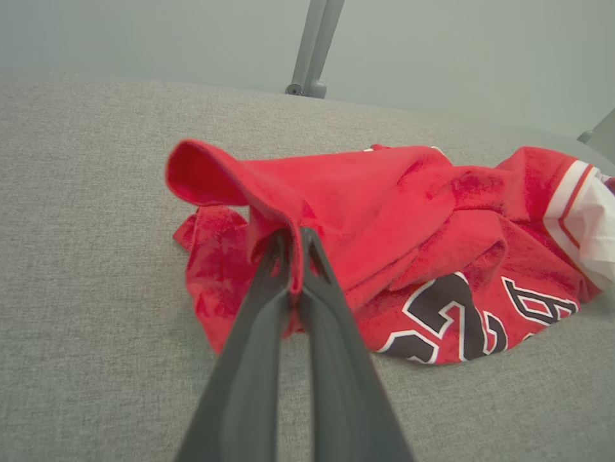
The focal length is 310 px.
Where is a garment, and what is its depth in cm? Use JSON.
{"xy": [471, 249], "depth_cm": 19.1}
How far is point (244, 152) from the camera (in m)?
0.273
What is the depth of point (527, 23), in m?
0.661
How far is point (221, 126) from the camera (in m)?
0.294
